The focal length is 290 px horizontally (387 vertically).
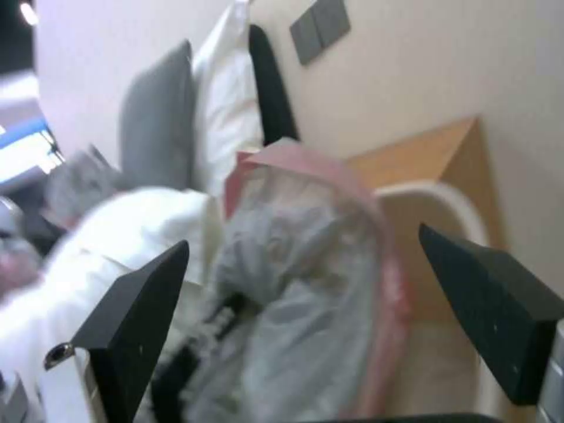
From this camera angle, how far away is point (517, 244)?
2.009 feet

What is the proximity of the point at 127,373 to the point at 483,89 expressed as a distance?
2.259ft

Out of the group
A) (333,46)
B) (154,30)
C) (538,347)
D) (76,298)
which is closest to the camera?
(538,347)

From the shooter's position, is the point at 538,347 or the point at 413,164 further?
the point at 413,164

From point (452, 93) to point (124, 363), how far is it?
2.274 ft

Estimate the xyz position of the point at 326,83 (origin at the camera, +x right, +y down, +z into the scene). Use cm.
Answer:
(12.2, -27.0, 78.9)

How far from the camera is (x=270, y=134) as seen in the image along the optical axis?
0.88 metres

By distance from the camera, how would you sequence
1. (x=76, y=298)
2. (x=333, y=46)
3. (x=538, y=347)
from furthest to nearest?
(x=333, y=46) > (x=76, y=298) > (x=538, y=347)

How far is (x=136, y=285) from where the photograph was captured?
0.09m

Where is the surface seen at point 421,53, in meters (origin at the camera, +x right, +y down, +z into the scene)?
(0.299, -0.260, 0.610)

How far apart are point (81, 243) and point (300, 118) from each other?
2.037 feet

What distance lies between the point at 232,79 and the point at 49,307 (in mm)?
586

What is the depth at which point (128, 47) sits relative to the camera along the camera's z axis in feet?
4.36

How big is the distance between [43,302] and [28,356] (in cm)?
7.2

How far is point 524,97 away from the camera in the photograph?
523 millimetres

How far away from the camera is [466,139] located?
1.654 ft

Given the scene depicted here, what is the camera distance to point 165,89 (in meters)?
0.75

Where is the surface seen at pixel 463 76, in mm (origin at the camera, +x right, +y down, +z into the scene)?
(368, -210, 576)

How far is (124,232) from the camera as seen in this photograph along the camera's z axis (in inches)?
20.17

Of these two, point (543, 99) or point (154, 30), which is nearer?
point (543, 99)

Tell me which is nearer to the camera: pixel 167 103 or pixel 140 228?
pixel 140 228

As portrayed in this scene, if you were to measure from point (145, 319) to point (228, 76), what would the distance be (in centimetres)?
79.9

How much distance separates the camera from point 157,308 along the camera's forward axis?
9.8cm
